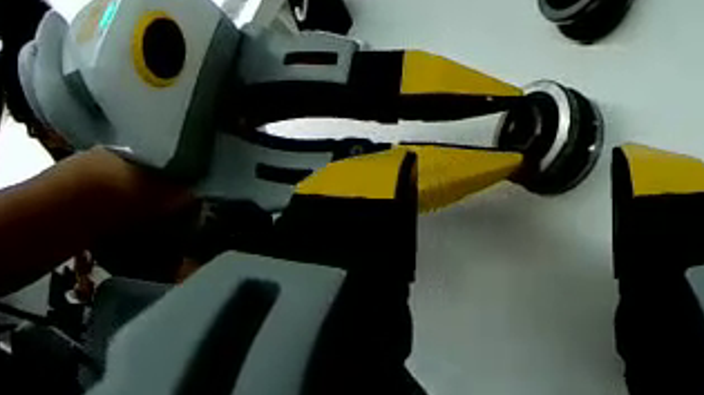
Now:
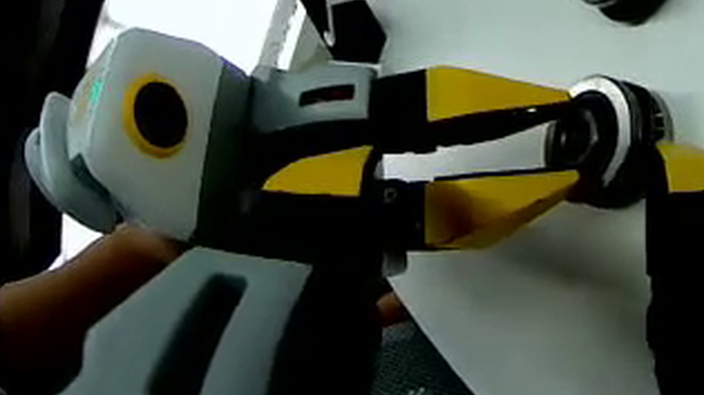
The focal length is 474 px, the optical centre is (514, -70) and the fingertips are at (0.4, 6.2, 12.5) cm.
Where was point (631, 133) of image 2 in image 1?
[569, 132]
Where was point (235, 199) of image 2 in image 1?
[213, 138]
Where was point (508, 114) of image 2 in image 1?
[469, 99]
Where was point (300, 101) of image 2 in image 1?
[285, 60]
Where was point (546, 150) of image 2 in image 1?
[496, 134]
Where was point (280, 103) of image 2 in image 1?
[265, 59]
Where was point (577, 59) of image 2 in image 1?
[532, 64]
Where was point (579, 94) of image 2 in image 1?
[531, 93]
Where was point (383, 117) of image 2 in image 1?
[359, 85]
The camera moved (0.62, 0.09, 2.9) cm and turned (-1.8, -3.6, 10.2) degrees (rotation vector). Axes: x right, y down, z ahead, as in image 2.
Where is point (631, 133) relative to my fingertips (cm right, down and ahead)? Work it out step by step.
Match in image 1: (569, 132)
Lens distortion: too large to triangulate
Depth ≈ 12.0 cm
Right of the camera ≈ 3.2 cm
Down from the camera ≈ 5.7 cm
Offset = (right, down, depth) − fingertips = (3.2, 5.7, 12.0) − (0.4, 6.2, 12.5) = (2.8, -0.5, -0.5) cm
Between the fingers? maybe
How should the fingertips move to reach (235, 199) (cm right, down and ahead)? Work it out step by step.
Match in image 1: (213, 138)
Lens distortion: too large to triangulate
Depth ≈ 13.0 cm
Right of the camera ≈ -10.2 cm
Down from the camera ≈ 9.9 cm
Offset = (right, down, depth) − fingertips = (-10.2, 9.9, 13.0) − (0.4, 6.2, 12.5) = (-10.6, 3.7, 0.5) cm
Between the fingers? no
